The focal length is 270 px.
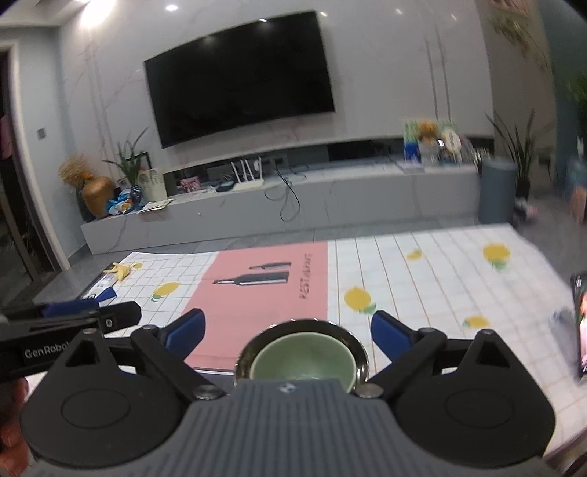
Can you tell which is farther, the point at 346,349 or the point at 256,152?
the point at 256,152

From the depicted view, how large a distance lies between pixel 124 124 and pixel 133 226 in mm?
831

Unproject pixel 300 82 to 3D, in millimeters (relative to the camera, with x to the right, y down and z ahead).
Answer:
(64, -989, 1437)

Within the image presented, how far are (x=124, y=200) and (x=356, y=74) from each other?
194.3 centimetres

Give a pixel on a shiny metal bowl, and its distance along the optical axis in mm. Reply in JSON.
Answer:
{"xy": [358, 354], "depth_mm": 242}

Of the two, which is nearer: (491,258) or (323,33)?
(491,258)

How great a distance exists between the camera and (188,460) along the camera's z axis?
34 millimetres

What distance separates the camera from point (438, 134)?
1491 millimetres

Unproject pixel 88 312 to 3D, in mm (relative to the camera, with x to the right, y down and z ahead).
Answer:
(-123, 39, 132)

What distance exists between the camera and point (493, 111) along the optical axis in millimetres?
1372

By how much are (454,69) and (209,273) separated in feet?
6.308

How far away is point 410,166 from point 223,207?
4.018 feet

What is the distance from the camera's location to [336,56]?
55.40 inches

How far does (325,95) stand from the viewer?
1461 millimetres

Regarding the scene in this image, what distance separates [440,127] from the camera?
1.495 meters

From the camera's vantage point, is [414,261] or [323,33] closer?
[414,261]

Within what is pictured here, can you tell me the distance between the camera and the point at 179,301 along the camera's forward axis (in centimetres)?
57.1

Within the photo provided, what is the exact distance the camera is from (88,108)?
1680 millimetres
